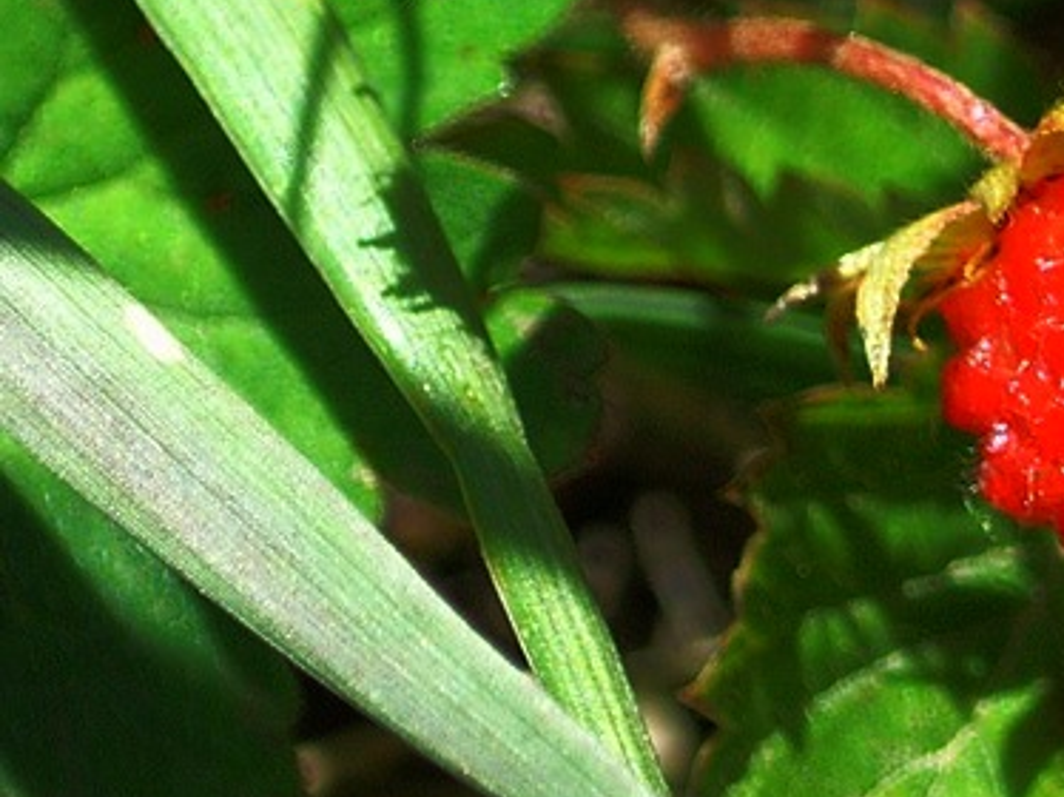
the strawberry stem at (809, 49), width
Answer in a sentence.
The span of the strawberry stem at (809, 49) from edge to edge is 0.001 meters.

